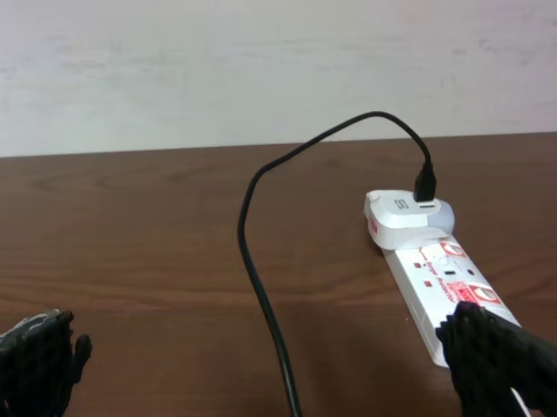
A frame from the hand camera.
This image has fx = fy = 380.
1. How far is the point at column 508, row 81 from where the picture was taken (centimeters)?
about 59.6 centimeters
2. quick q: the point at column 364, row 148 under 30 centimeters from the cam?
no
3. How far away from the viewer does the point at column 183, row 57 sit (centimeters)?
about 54.7 centimeters
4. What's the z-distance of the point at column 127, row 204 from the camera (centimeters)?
about 46.7 centimeters
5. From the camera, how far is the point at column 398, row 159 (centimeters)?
about 56.0 centimeters
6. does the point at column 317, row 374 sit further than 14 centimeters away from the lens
yes
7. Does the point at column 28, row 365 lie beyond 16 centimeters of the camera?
no
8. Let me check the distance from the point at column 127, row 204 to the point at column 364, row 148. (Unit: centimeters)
about 36.2 centimeters
